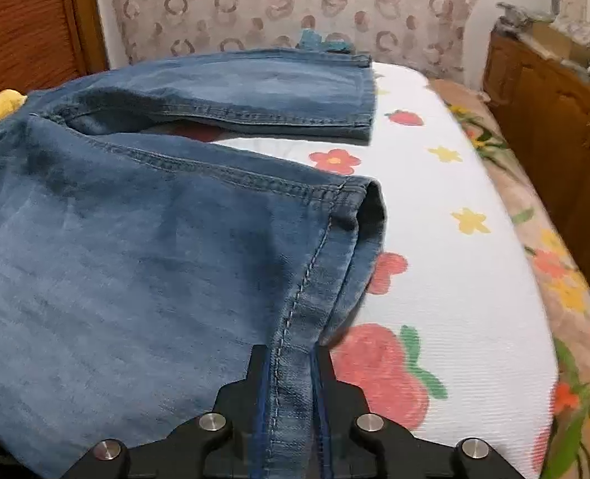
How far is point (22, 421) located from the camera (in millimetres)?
89

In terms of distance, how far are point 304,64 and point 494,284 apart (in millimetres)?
334

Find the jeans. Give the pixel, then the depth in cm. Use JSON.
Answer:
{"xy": [97, 269], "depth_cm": 14.7}

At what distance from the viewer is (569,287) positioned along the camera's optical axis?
0.381 metres

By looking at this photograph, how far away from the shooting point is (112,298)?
13.5 cm

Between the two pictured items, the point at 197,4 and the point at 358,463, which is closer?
the point at 358,463

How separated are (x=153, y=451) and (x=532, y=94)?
6.359ft

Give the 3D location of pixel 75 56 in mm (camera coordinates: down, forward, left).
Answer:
(-783, 1111, 890)

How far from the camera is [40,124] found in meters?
0.225

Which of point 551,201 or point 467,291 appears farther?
point 551,201

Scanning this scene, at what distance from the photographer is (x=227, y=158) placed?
0.181m

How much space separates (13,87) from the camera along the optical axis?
32.42 inches

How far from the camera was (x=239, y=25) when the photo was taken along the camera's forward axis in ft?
6.036

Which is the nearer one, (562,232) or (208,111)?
(208,111)

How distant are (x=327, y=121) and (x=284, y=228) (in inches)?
4.94

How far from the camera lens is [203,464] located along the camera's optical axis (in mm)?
60

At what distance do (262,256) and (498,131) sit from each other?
105.2cm

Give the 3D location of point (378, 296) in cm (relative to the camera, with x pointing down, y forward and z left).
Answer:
(2.3, 13.9, -3.4)
